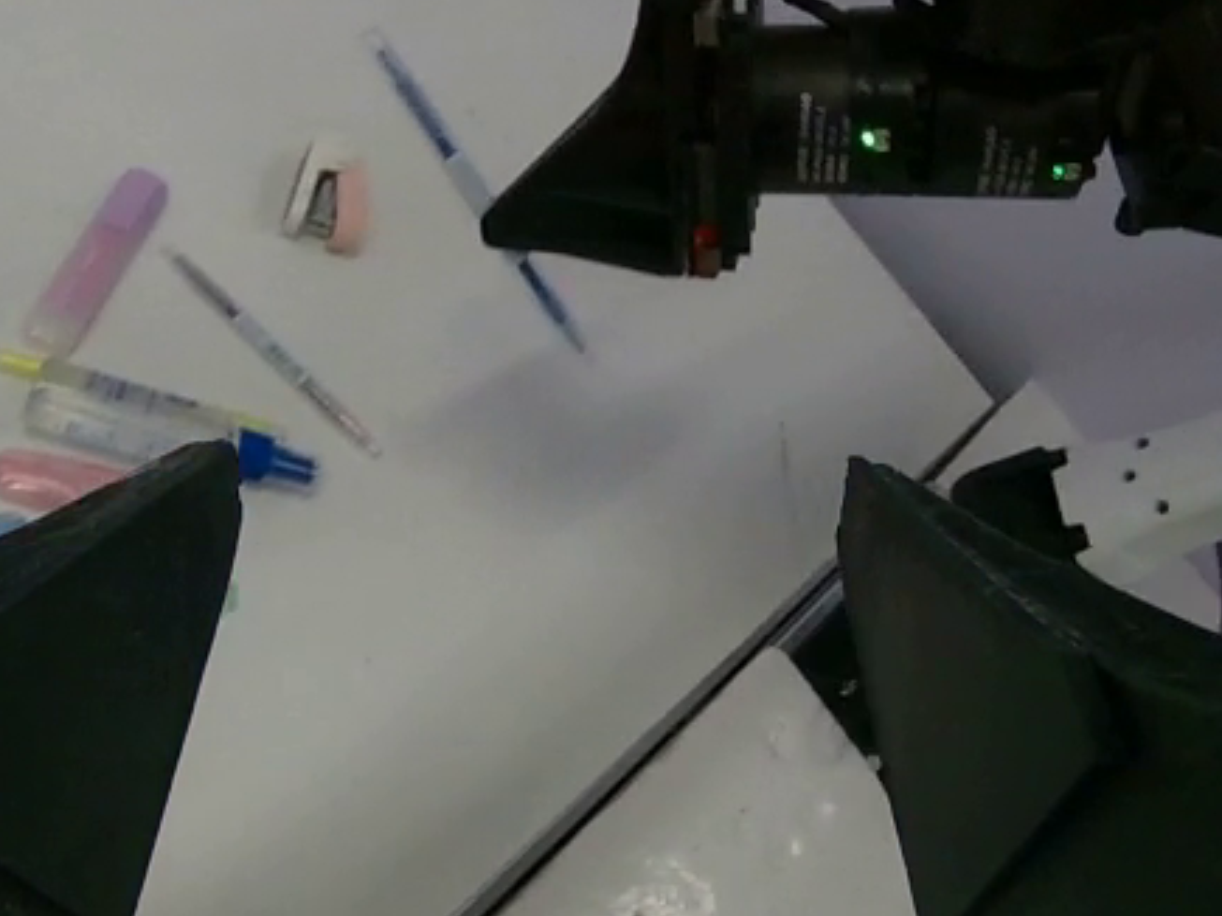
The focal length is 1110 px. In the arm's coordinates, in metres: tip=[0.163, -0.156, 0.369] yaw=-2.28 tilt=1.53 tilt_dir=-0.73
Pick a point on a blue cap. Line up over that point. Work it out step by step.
Blue cap: at (268, 462)
Going straight down, the gripper lands at: (106, 913)
Offset right in the picture ≈ 0.021 m
Offset up in the picture ≈ 0.189 m
Picture right, in the arm's axes = (cos(yaw), sin(yaw)) = (cos(-2.28), sin(-2.28)) = (-0.651, -0.759)
Picture up, in the arm's axes = (-sin(yaw), cos(yaw)) = (0.759, -0.651)
Move = offset right × picture right + offset up × picture up = 0.021 × (-0.651, -0.759) + 0.189 × (0.759, -0.651) = (0.130, -0.139) m
Target = tip + move = (0.163, -0.156) + (0.130, -0.139) = (0.293, -0.295) m
Distance to move = √(0.130² + (-0.139)²) = 0.190 m
Lined up to begin with (within 0.02 m)? 0.190 ≥ 0.02, so no
